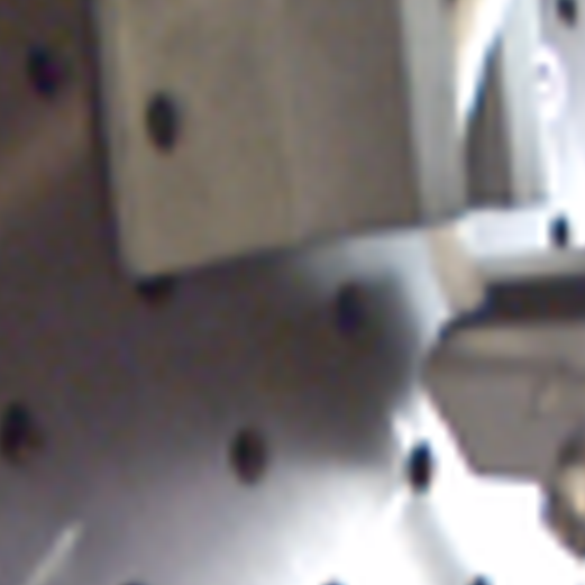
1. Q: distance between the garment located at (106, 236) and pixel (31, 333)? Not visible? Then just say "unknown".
unknown
